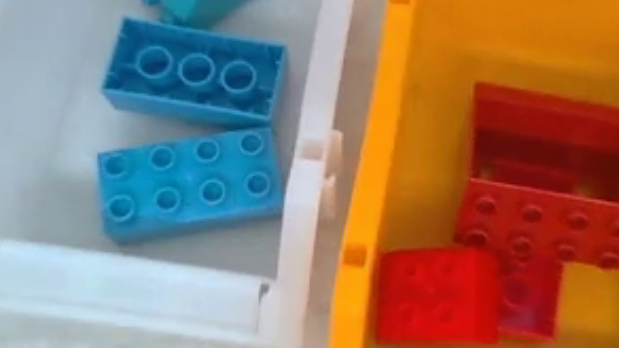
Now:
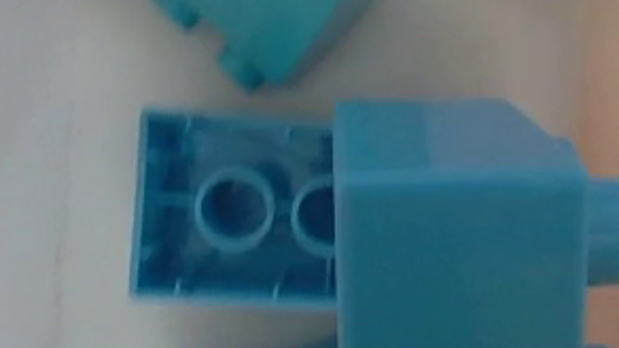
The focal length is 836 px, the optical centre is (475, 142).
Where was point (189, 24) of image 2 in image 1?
[152, 2]
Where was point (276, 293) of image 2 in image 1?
[165, 97]
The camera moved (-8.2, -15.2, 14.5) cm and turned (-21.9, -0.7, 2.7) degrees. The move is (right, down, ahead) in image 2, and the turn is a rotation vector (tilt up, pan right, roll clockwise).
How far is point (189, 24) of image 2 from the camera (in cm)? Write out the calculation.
Match in image 1: (152, 2)
Lens distortion: small
With the camera's turn undone = (152, 2) rotated by (21.9, 0.7, -2.7) degrees = (101, -348)
Disparity in y = -348 - 24 = -372 px
Pixels from centre = -348 - 142 = -490 px
Depth = (focal length * move down - pixels from centre * move ahead) / disparity = (836 * (-15.2) - (-490) * 14.5) / (-372) = (-12707.2 - (-7105)) / (-372) = -5602.2 / (-372) = 15.1 cm
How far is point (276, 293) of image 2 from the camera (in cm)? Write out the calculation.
Match in image 1: (165, 97)
Lens distortion: small
With the camera's turn undone = (165, 97) rotated by (21.9, 0.7, -2.7) degrees = (137, -230)
Disparity in y = -230 - 293 = -523 px
Pixels from centre = -230 - 142 = -372 px
Depth = (focal length * move down - pixels from centre * move ahead) / disparity = (836 * (-15.2) - (-372) * 14.5) / (-523) = (-12707.2 - (-5394)) / (-523) = -7313.2 / (-523) = 14.0 cm
